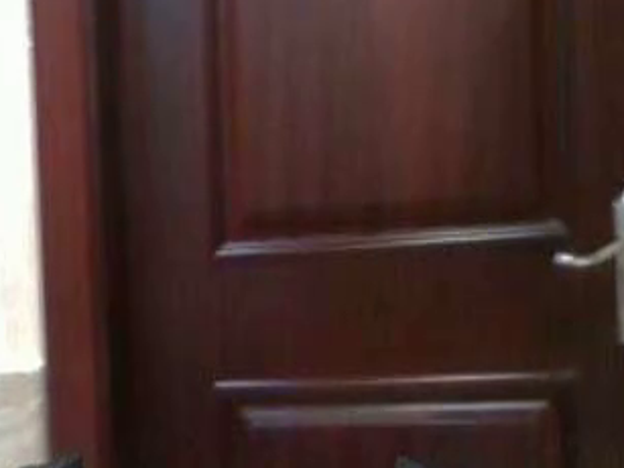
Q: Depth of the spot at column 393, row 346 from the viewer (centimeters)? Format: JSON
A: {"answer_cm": 87.5}
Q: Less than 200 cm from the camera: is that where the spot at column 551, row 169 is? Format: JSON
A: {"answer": true}
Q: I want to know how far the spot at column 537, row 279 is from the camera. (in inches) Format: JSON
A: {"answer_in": 34.4}
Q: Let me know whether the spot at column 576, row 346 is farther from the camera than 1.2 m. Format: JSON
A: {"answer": false}
